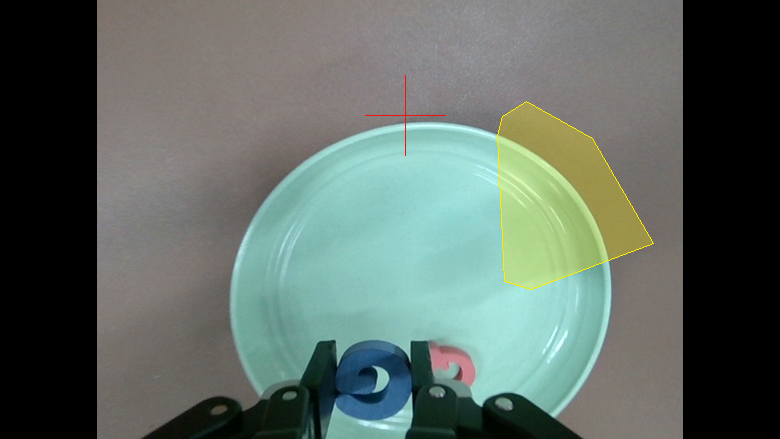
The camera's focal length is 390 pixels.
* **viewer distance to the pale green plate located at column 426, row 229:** 21.3 cm
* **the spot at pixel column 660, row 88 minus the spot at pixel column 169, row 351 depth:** -3.6 cm
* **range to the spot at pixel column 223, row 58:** 19.6 cm
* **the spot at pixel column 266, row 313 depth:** 21.2 cm
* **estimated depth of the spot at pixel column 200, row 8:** 19.1 cm
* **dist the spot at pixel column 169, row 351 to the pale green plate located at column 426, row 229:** 17.3 cm
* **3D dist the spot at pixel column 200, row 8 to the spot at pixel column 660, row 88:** 23.9 cm
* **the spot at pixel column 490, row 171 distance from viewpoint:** 20.0 cm
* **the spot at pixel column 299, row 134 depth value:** 20.5 cm
